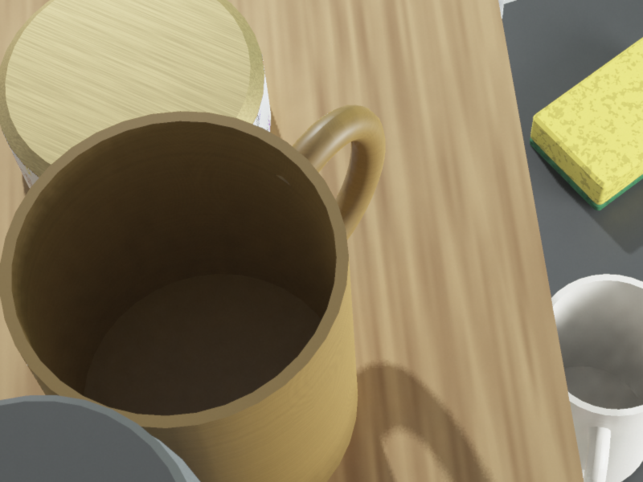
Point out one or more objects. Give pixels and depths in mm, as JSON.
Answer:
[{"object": "mug", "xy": [200, 286], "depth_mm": 455}]

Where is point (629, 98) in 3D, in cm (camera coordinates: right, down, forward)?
(17.1, -7.9, 80.9)

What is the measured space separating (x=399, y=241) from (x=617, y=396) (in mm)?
329

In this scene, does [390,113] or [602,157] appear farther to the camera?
[602,157]

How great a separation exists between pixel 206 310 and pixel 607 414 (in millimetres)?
253

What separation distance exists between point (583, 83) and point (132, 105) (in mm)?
421

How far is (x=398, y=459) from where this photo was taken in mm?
432

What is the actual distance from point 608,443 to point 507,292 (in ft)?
0.728

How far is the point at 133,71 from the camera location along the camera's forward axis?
45.5 cm

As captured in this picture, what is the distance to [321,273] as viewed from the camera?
0.413 meters

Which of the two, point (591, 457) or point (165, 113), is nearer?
point (165, 113)

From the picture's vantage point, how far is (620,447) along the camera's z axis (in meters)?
0.679

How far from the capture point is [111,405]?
439mm

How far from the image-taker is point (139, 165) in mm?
390

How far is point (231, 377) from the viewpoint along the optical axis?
44.1 centimetres

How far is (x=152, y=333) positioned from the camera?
0.449 meters

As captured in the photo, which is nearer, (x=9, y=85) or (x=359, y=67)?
(x=9, y=85)

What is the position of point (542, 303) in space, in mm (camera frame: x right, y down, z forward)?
(68, 19, 452)
